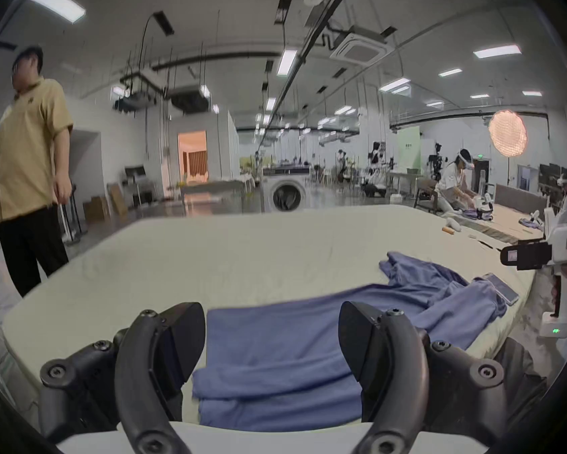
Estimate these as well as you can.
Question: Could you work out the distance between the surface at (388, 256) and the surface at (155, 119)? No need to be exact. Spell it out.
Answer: Seven hundred forty-six centimetres.

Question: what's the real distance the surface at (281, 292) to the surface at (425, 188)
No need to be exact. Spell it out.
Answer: Two hundred forty-four centimetres.

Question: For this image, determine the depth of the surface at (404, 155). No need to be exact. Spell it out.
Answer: Four hundred eighty-six centimetres.

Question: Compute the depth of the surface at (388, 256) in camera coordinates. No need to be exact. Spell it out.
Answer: Fifty-four centimetres.

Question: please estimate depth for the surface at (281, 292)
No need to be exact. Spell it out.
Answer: Forty-four centimetres.

